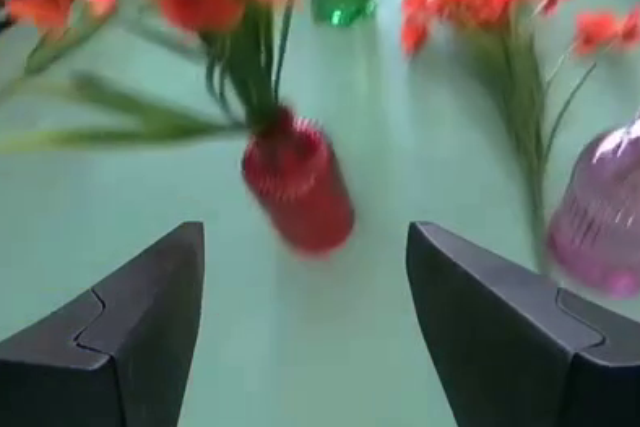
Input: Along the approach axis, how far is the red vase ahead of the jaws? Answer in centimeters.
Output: approximately 19.3 cm
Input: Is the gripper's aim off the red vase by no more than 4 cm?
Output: no
